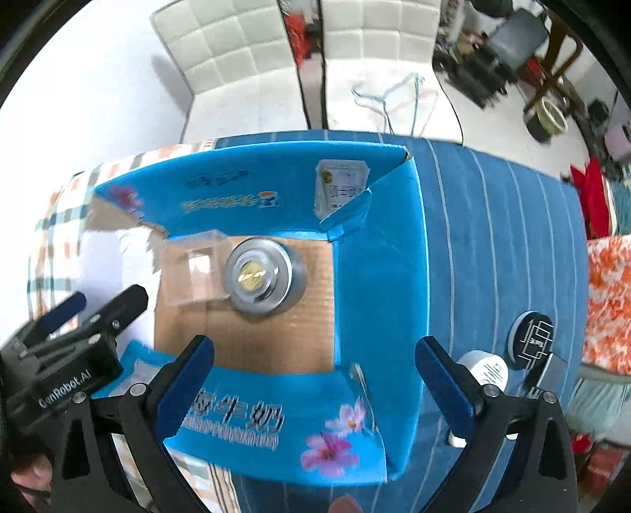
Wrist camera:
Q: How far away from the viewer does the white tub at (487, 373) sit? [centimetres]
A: 20.2 centimeters
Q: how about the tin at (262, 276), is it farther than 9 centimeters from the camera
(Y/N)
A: Y
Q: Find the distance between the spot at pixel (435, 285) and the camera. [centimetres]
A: 24.7 centimeters
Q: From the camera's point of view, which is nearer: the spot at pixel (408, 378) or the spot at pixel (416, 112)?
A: the spot at pixel (408, 378)
